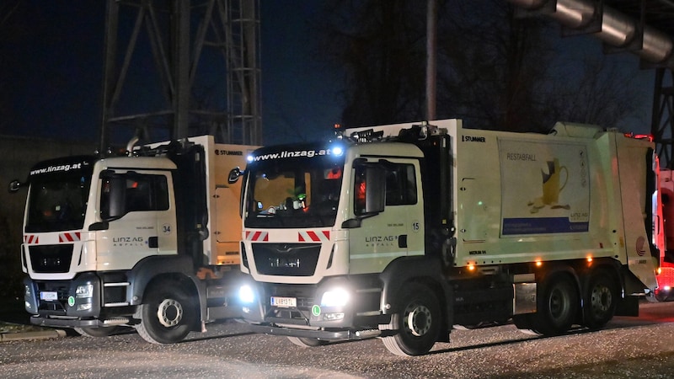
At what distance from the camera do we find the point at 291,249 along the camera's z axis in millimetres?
11586

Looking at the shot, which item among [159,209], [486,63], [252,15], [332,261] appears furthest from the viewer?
[486,63]

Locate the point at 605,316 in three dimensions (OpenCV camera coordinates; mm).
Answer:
(4386, 2072, 14562)

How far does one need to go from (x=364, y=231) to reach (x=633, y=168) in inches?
243

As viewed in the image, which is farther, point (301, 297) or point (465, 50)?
point (465, 50)

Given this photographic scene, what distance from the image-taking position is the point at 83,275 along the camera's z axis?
42.5 ft

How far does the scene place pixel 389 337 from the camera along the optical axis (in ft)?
37.8

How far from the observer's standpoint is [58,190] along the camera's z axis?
13414 mm

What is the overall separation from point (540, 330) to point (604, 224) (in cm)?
220

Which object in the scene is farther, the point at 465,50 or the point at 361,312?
the point at 465,50

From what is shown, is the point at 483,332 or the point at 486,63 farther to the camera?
the point at 486,63

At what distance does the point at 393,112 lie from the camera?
28141 millimetres

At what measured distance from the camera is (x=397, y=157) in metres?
11.7

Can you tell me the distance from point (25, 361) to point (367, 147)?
5.33 meters

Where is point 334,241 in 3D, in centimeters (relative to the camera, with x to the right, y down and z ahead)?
(-3, 65, 1111)

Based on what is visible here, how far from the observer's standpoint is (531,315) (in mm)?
13633

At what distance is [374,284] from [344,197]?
3.92 feet

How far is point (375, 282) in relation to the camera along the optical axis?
37.3 ft

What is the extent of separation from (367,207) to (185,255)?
3.91 metres

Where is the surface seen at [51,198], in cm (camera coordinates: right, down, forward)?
(-432, 13, 1350)

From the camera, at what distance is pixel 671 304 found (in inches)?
747

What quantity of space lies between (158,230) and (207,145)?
1531 mm

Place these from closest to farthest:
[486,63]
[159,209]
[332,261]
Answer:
[332,261], [159,209], [486,63]
